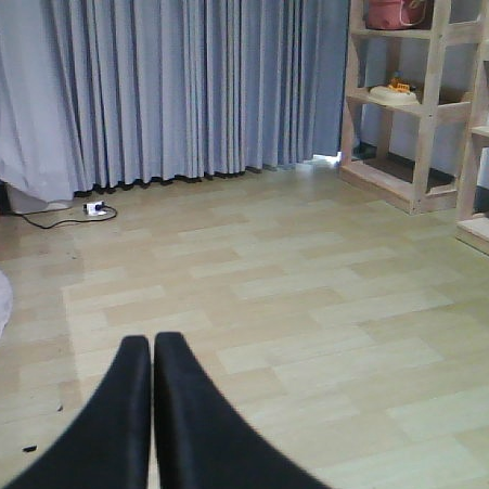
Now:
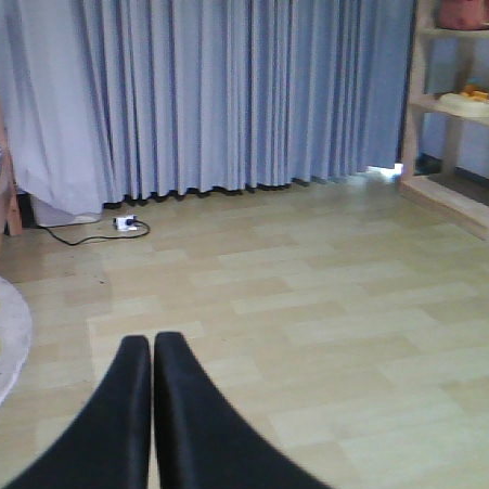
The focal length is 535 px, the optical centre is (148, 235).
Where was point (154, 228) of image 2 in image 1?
[121, 212]
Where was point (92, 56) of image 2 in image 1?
[61, 56]
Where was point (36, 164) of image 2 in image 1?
[11, 155]
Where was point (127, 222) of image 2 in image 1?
[96, 208]
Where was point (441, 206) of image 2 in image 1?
[374, 186]
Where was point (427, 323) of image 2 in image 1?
[352, 279]
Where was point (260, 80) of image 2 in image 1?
[214, 77]
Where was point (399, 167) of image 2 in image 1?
[340, 154]
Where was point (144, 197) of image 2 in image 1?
[112, 186]
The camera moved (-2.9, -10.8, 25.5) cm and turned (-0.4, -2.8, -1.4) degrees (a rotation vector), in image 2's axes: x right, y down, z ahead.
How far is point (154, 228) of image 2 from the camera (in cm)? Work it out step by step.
In image 1: (121, 212)
Lens distortion: small
Without the rotation = (121, 212) rotated by (0.4, 2.8, 1.4) degrees = (148, 208)
Shift in y = 208 - 228 = -20 px
Pixels from centre = 208 - 235 = -27 px
Depth = (focal length × move down - pixels from centre × move ahead) / shift = (535 × (-10.8) - (-27) × 25.5) / (-20) = (-5778 - (-688.5)) / (-20) = -5089.5 / (-20) = 254.5 cm
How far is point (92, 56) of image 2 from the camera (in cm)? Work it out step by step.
In image 1: (61, 56)
Lens distortion: small
Without the rotation = (61, 56) rotated by (0.4, 2.8, 1.4) degrees = (92, 51)
Shift in y = 51 - 56 = -5 px, too small to triangulate
Estimated depth ≈ 248.1 cm
